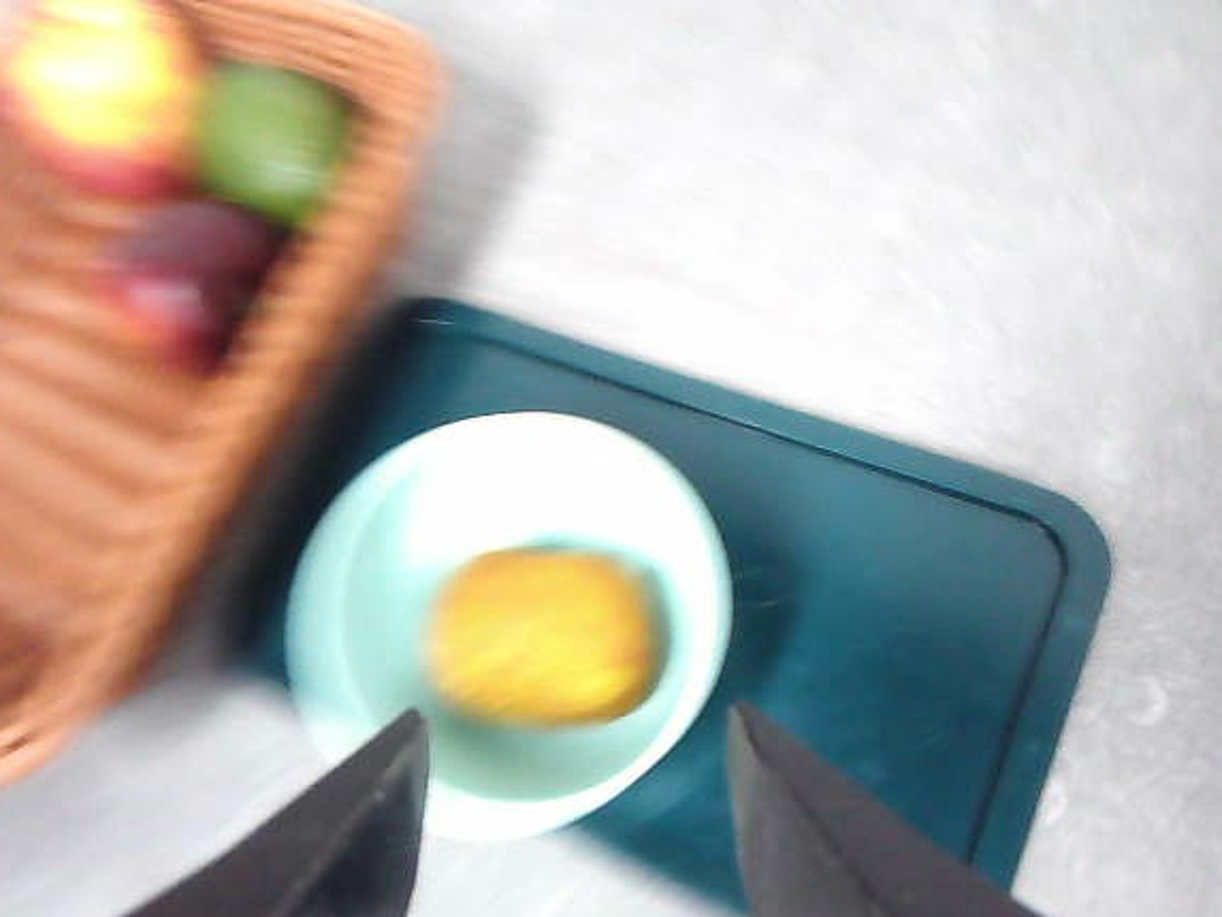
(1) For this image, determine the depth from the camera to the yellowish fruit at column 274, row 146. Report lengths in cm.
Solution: approximately 33.7 centimetres
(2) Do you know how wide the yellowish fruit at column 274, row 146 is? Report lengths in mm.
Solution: approximately 54 millimetres
